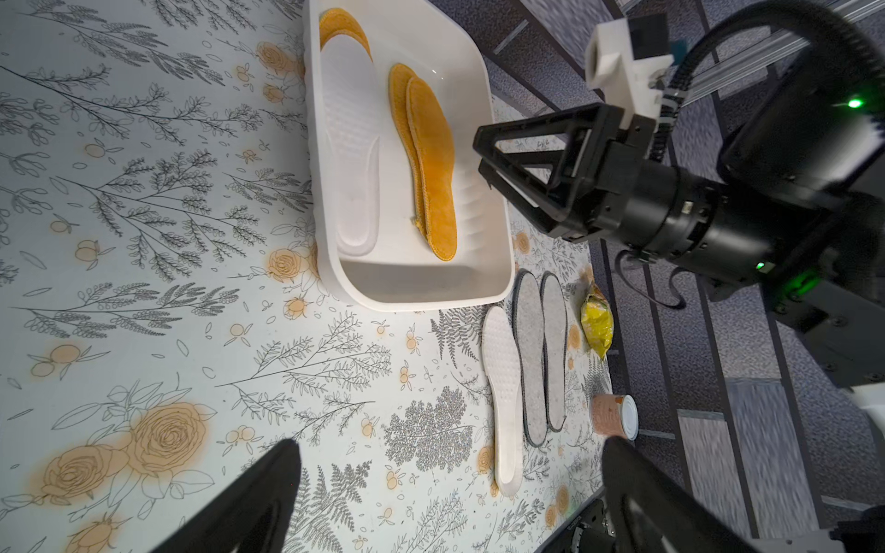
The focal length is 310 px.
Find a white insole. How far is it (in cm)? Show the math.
Location: (351, 97)
Edges: (348, 36), (370, 251)
Size in the image = √((370 − 348)² + (251 − 36)²) = 216 px
True size ≈ 22.2 cm
Depth = focal length × true size ÷ size in the image = 310 × 22.2 ÷ 216 = 31.9 cm
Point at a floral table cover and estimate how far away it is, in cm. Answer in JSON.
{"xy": [182, 346], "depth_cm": 22.9}
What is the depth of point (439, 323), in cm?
39.8
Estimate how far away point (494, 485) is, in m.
0.414
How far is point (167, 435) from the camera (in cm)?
21.6
